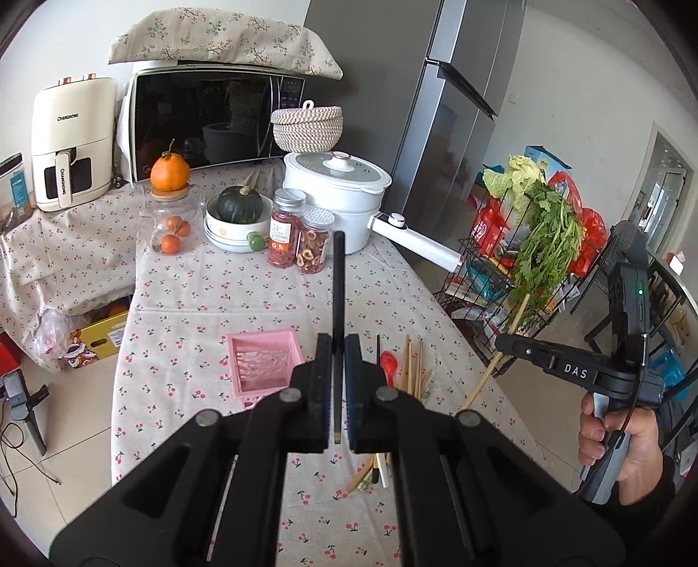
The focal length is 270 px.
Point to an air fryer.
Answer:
(74,144)

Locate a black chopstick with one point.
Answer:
(338, 279)

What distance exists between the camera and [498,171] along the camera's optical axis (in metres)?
2.161

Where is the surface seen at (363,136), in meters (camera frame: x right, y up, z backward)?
(0.080, 0.424, -0.744)

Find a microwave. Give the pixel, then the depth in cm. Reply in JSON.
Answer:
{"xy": [210, 118], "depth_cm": 49.0}

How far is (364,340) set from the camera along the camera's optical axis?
0.432m

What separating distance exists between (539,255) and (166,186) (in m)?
0.667

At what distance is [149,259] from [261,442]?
1.729 feet

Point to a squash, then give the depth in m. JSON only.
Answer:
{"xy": [238, 218], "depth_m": 0.495}

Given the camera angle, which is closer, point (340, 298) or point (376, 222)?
point (340, 298)

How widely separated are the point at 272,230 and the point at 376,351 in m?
0.280

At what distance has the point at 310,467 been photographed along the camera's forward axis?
0.252m

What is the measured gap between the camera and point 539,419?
0.790m

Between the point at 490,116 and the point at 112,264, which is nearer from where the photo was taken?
the point at 112,264

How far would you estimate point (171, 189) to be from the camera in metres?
0.413

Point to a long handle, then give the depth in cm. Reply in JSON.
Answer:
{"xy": [420, 245], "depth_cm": 52.3}

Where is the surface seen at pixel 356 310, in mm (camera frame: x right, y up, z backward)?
(35, -65, -481)

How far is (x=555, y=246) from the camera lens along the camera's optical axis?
349 mm

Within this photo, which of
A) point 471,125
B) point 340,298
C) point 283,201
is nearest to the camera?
point 340,298

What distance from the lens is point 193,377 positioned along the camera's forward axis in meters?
0.306

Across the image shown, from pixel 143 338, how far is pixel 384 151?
2.443 feet

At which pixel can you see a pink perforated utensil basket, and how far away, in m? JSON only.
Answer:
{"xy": [262, 367], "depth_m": 0.312}

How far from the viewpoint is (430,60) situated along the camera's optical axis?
0.509 metres
